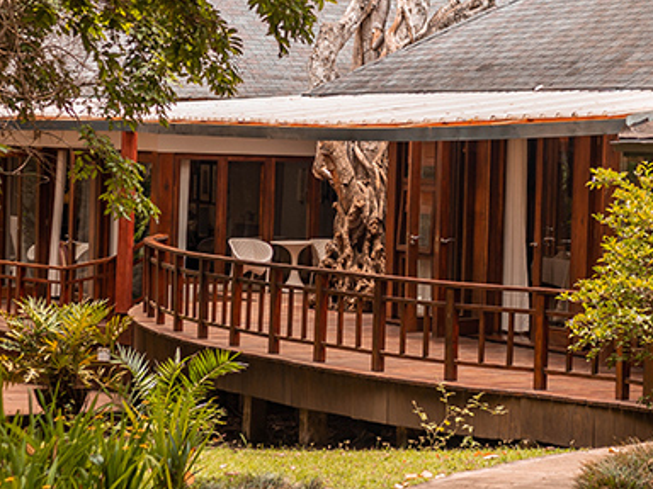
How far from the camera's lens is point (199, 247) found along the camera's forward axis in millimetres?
20095

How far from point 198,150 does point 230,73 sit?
37.2 ft

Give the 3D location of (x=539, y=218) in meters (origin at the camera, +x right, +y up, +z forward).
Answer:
(2.07, 0.25, 12.84)

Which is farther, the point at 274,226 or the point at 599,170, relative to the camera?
the point at 274,226

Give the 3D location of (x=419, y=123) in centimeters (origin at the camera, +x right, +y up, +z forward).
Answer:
(79, 104, 1139)

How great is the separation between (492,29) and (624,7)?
1.84 meters

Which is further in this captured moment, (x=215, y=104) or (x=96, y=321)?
(x=215, y=104)

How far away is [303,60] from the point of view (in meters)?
21.8

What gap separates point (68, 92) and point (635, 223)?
3949mm

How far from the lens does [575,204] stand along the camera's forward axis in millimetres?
12355

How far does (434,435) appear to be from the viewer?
10780mm

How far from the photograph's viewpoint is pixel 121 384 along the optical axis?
9146 millimetres

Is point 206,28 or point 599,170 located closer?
point 206,28

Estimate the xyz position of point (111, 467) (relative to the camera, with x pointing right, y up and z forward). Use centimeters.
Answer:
(-84, -88, 553)

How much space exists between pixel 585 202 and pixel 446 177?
7.90 feet

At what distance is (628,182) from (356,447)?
4256 mm

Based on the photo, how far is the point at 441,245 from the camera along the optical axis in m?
14.4

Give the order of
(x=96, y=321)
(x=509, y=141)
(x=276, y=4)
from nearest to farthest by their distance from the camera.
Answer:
(x=276, y=4) → (x=96, y=321) → (x=509, y=141)

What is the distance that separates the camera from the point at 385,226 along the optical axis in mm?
15220

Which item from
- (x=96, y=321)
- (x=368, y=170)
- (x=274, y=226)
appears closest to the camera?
(x=96, y=321)

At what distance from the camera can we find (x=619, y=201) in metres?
9.61

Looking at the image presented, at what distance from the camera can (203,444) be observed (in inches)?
251

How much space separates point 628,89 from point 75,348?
20.1ft
